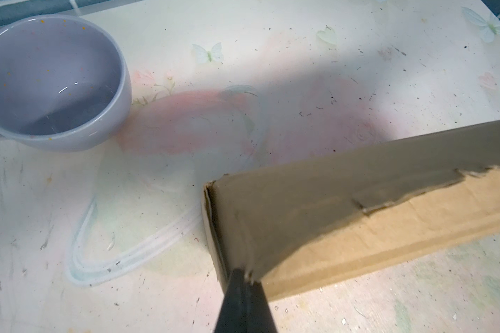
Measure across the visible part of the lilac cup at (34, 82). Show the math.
True size ~ 11.9 cm
Edges: (28, 145), (41, 15)
Size in the image = sqrt((41 - 28)**2 + (145 - 15)**2) = 131 px
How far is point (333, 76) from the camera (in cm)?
35.9
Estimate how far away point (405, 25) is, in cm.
42.6
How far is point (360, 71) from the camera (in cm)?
37.2
